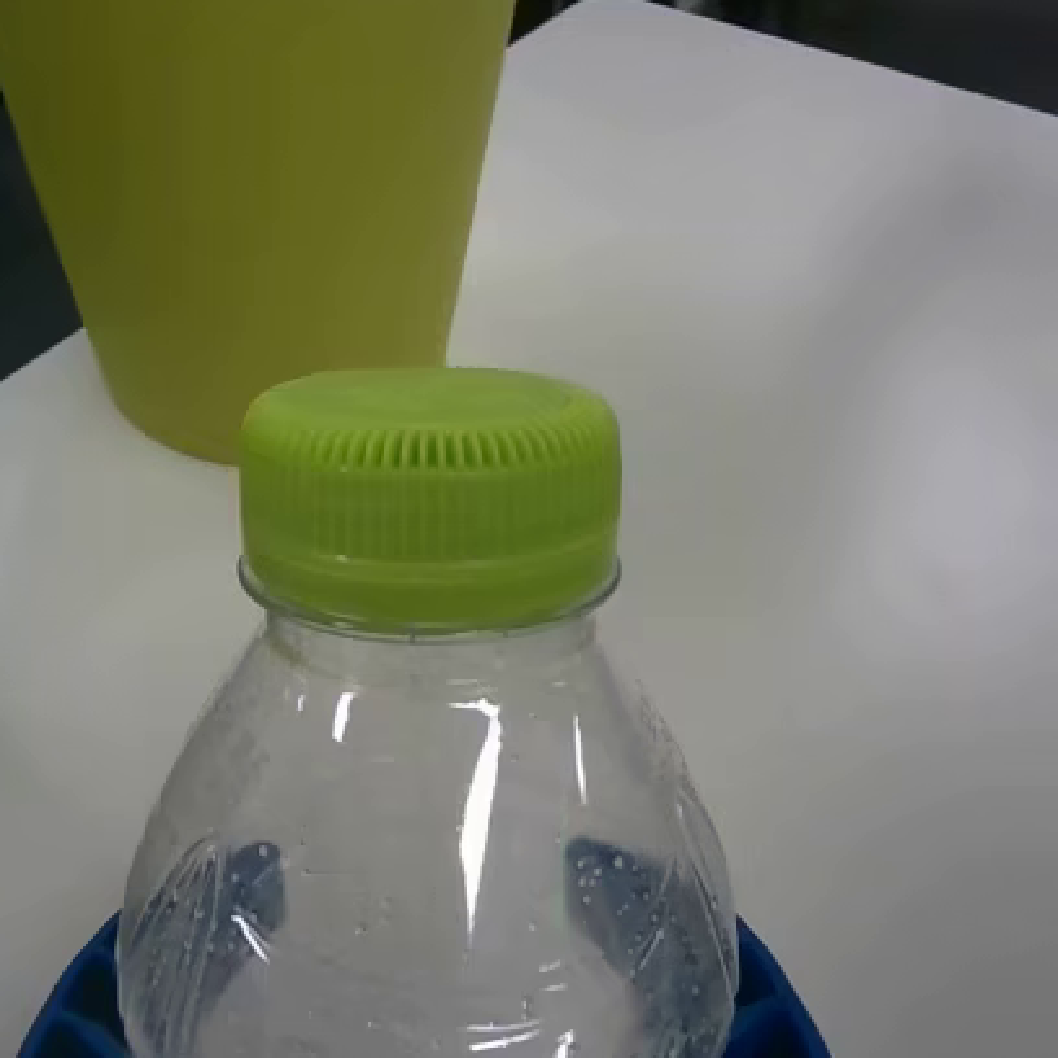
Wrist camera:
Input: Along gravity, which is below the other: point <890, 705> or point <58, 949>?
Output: Point <890, 705>.
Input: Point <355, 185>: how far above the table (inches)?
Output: 7.5 inches.
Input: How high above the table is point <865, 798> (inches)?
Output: 0.0 inches.
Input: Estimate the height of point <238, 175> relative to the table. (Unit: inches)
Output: 8.2 inches.
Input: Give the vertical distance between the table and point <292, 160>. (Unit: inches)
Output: 8.2 inches.
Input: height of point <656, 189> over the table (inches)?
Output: 1.5 inches.
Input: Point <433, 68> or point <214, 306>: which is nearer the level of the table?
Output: Point <214, 306>.
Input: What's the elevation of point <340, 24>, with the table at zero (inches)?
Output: 9.6 inches.
